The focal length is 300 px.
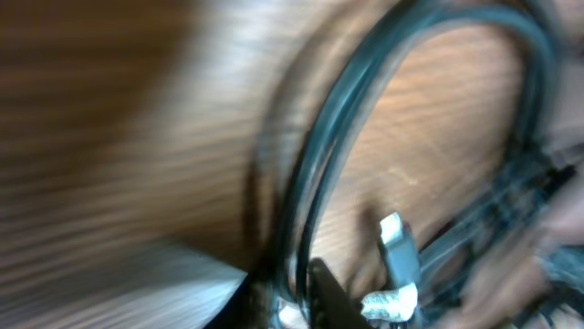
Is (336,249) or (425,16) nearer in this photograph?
(425,16)

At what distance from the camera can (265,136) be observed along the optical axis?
7.3 cm

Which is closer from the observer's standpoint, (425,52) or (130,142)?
(130,142)

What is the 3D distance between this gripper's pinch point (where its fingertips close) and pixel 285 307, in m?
0.024

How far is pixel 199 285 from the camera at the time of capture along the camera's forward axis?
8.9cm

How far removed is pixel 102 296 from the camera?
7.5cm

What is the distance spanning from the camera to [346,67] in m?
0.073

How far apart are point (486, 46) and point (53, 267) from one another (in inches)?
5.24

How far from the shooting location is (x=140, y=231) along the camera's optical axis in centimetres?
7.0

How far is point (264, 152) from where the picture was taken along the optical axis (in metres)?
0.075

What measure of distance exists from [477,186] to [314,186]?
100 mm

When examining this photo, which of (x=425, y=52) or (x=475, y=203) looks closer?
(x=425, y=52)

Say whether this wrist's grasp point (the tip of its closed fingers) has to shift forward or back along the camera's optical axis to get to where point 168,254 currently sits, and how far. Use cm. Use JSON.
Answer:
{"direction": "back", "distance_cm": 1.8}

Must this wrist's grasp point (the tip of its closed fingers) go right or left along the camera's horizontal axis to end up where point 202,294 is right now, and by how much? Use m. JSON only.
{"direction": "left", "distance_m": 0.027}

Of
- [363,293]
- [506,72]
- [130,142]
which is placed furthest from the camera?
[363,293]

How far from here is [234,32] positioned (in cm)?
5.7

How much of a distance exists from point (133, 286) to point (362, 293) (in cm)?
10.3

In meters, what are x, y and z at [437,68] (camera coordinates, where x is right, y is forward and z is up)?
(0.044, 0.089, 0.029)

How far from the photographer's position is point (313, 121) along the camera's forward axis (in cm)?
7.7

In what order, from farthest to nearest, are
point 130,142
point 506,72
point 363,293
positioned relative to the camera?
point 363,293
point 506,72
point 130,142

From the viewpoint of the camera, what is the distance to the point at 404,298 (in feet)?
0.391

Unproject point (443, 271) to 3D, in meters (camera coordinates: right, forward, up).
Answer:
(0.090, 0.175, -0.063)

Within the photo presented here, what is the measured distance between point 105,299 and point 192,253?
0.024 meters

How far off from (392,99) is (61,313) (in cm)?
10.3

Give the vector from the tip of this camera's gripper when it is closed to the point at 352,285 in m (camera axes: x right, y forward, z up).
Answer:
(0.028, 0.038, -0.020)

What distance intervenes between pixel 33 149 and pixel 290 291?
3.21 inches

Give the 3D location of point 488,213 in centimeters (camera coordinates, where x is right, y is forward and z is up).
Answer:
(10.9, 16.4, -2.7)
